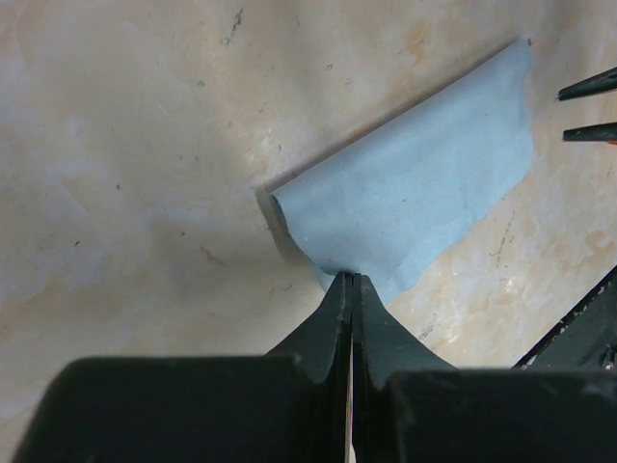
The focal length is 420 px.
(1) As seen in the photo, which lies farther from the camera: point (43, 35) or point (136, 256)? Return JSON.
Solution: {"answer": "point (136, 256)"}
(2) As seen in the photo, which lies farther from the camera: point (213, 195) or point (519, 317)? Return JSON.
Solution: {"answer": "point (519, 317)"}
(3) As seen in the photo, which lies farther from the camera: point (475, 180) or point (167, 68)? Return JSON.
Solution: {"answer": "point (475, 180)"}
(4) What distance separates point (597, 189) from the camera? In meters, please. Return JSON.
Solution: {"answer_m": 0.258}
